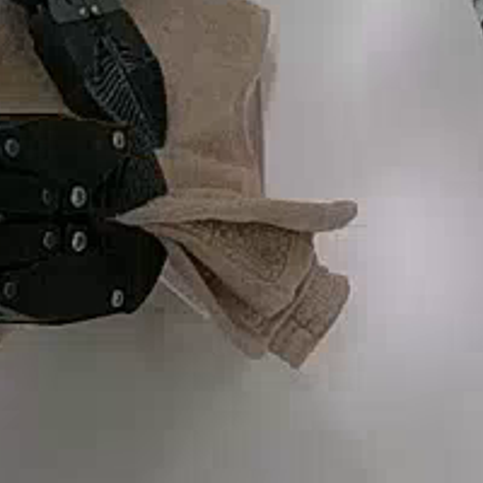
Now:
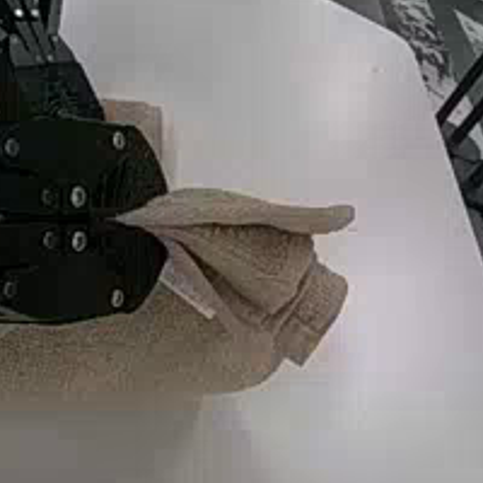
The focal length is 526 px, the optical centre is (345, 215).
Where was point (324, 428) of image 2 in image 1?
[383, 313]
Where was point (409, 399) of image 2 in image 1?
[463, 290]
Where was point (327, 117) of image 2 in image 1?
[369, 20]
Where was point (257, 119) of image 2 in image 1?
[298, 21]
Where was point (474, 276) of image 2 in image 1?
out of view
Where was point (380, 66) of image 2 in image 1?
out of view
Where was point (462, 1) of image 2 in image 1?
out of view
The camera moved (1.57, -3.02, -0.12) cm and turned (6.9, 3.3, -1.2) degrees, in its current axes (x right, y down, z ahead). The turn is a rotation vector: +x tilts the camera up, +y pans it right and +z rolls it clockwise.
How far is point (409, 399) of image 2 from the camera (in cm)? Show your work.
In image 1: (463, 290)
Lens distortion: small
Without the rotation = (463, 290) rotated by (-6.9, -3.3, 1.2) degrees = (432, 357)
Shift in y = 357 - 399 = -42 px
Pixels from centre = 357 - 215 = 142 px
Depth = (focal length · move down - pixels from centre · move ahead) / shift = (526 · (-3.02) - 142 · (-0.12)) / (-42) = (-1588.52 - (-17.04)) / (-42) = -1571.48 / (-42) = 37.4 cm
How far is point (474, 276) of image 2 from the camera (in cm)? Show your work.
In image 1: out of view, so can't triangulate
Depth ≈ 51.1 cm
